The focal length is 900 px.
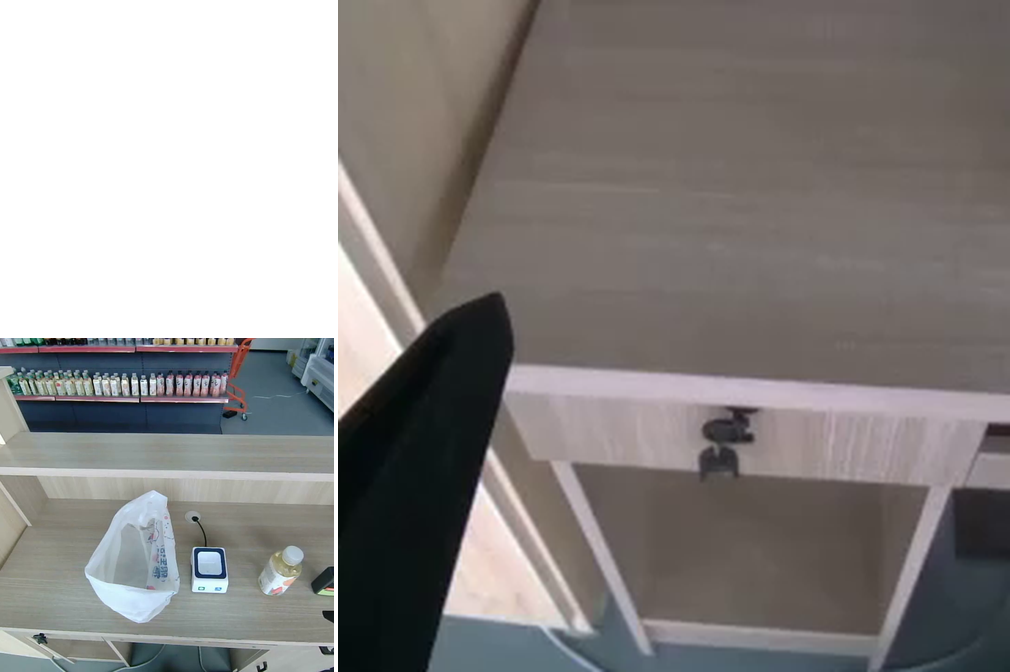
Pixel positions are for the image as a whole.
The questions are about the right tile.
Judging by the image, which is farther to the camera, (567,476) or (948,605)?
(948,605)

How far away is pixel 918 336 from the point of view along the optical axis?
477 mm

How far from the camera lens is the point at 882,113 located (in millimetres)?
576

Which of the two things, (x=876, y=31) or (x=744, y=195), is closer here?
(x=744, y=195)

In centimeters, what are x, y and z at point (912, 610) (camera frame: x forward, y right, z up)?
(106.6, 28.2, -32.8)

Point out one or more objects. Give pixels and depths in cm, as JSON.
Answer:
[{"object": "small latch", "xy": [721, 434], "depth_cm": 51.1}]

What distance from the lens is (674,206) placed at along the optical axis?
541 mm

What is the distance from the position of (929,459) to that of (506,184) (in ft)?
0.991

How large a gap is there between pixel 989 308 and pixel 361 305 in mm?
347

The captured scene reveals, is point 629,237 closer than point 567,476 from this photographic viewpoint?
Yes

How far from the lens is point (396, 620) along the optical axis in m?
0.096

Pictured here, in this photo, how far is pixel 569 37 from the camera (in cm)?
63.7

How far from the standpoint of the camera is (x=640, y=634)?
100.8cm

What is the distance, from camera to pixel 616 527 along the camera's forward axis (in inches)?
32.55

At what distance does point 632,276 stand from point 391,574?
421 mm

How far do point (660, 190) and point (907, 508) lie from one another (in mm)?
360

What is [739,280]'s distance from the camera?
1.658 ft

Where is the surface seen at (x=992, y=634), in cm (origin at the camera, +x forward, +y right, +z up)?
(103.9, 37.1, -35.2)
